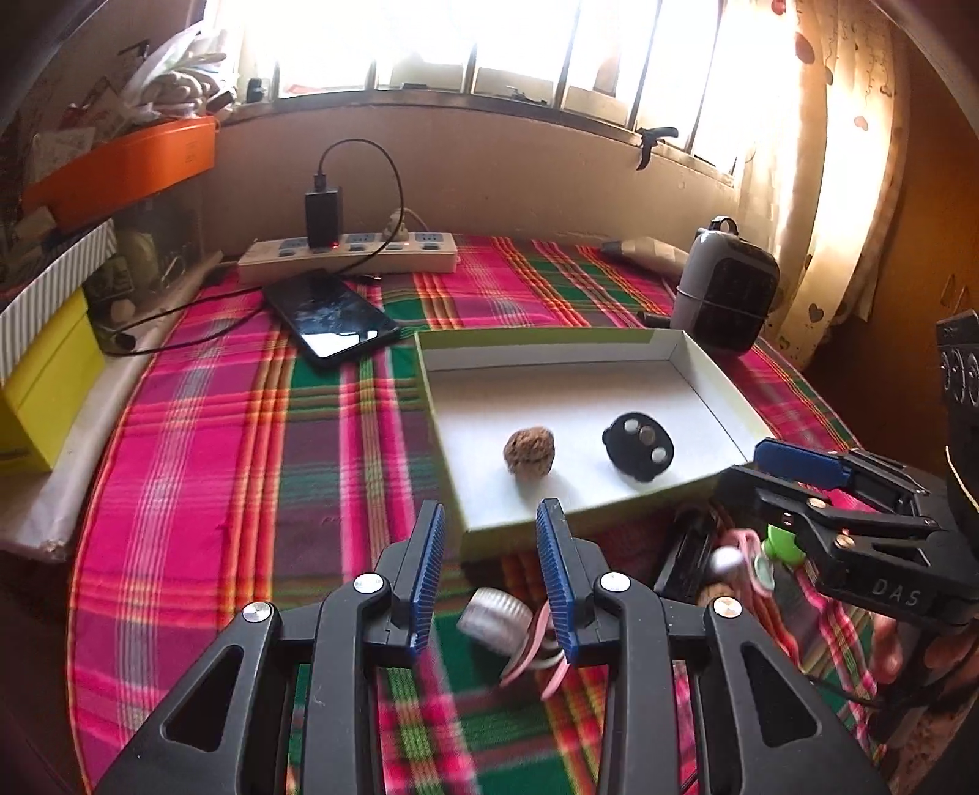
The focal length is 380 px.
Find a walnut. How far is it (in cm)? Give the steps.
Position in the image: (530, 450)
Opposite edges: (526, 428), (532, 480)
Span in pixels = √((532 − 526)² + (480 − 428)²) = 52 px
Real span ≈ 2.8 cm
Depth = focal length × real span ÷ span in pixels = 380 × 2.8 ÷ 52 = 20.5 cm
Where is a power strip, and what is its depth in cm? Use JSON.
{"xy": [349, 254], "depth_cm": 35.9}
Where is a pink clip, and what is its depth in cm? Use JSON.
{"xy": [534, 644], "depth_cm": 13.3}
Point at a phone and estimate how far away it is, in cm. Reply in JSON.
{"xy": [331, 318], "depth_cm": 28.8}
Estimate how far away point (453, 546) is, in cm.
17.6
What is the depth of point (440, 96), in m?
0.382
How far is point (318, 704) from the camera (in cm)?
4.4
